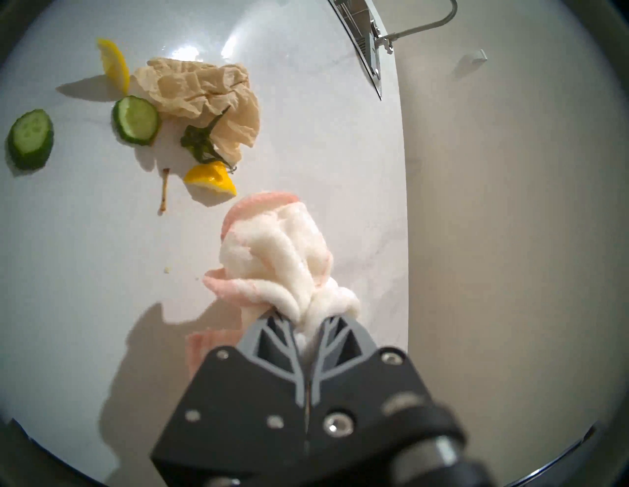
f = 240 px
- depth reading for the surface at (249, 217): 11.7 centimeters
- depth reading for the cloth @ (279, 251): 9.9 centimeters
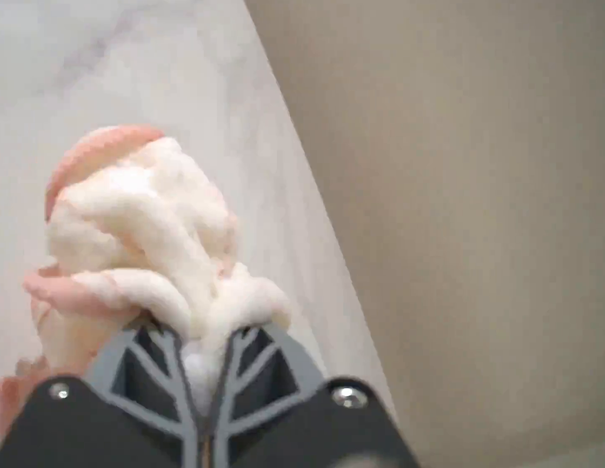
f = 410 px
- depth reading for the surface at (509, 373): 100.7 centimeters
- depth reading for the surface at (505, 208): 91.6 centimeters
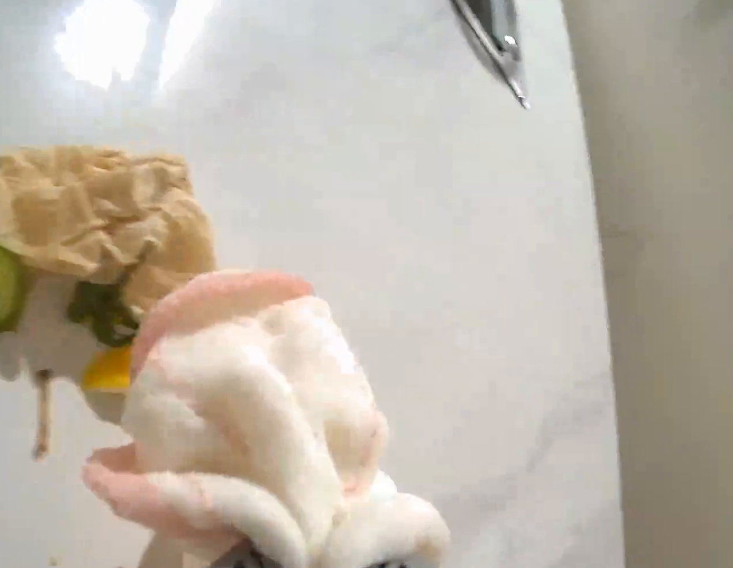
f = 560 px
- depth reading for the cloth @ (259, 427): 9.5 centimeters
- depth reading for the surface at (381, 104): 42.6 centimeters
